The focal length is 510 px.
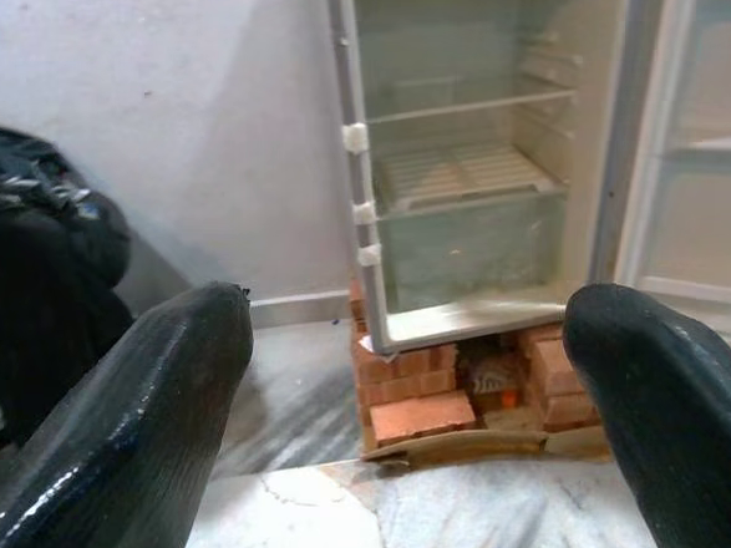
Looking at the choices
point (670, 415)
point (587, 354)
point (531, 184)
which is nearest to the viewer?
point (670, 415)

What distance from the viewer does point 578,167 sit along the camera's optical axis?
86.7 centimetres

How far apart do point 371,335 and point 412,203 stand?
9.79 inches

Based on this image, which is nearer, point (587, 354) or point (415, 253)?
point (587, 354)

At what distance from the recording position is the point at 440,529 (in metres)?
0.856

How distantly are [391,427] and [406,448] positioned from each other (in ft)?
0.161

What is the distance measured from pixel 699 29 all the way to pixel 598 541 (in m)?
0.762

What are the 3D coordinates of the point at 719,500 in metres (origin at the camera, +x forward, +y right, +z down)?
(0.061, 0.044, 0.028)

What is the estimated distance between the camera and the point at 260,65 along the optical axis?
104.7cm

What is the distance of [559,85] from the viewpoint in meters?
0.879

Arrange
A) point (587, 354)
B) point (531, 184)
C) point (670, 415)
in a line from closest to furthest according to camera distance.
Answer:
point (670, 415)
point (587, 354)
point (531, 184)

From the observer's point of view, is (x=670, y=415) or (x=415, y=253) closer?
(x=670, y=415)

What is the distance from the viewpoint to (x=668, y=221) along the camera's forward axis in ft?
2.381

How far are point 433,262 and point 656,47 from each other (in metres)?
0.479

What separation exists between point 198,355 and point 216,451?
0.023 meters

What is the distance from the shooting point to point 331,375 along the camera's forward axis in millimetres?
1199

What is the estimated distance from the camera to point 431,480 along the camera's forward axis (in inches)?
36.91

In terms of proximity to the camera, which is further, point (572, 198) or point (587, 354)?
point (572, 198)

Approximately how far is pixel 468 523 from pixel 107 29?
1135 millimetres

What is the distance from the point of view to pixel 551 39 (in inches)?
34.56

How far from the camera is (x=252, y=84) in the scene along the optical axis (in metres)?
1.064

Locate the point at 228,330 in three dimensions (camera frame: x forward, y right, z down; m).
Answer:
(0.087, -0.023, 0.010)

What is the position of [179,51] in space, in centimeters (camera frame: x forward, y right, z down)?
(102.4, -37.0, -44.3)
